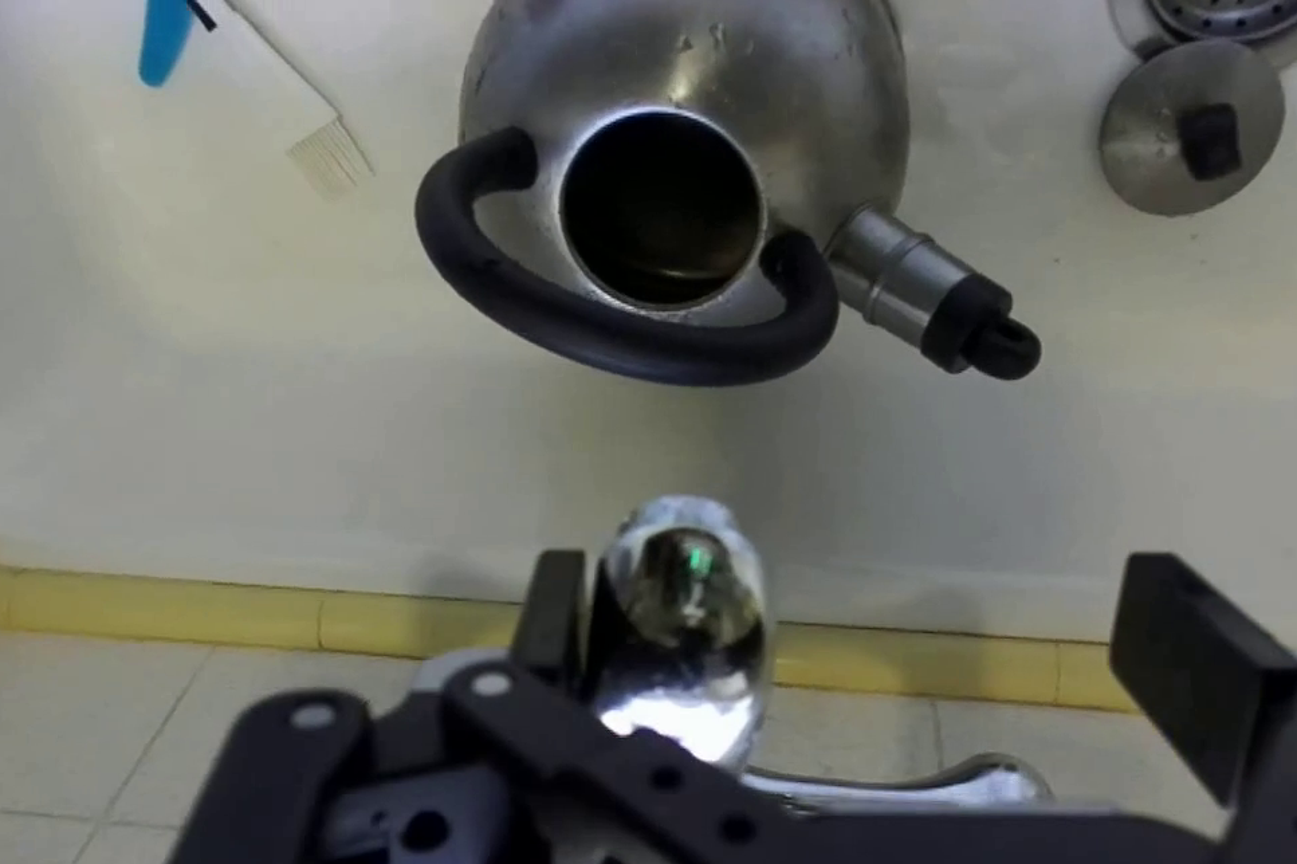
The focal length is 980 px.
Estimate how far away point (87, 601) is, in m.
0.46
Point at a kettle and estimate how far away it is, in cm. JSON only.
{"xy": [655, 219], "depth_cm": 37.7}
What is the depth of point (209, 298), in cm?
53.2
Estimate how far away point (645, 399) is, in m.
0.51
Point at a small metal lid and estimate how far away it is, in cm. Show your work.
Pixel: (1191, 125)
Endpoints: (1157, 55), (1229, 198)
Size in pixels = √((1229 − 1157)² + (198 − 55)²) = 160 px
Real size ≈ 7.1 cm
Depth = focal length × real size ÷ size in pixels = 980 × 7.1 ÷ 160 = 43.5 cm
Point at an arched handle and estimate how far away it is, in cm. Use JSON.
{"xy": [613, 340], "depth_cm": 27.4}
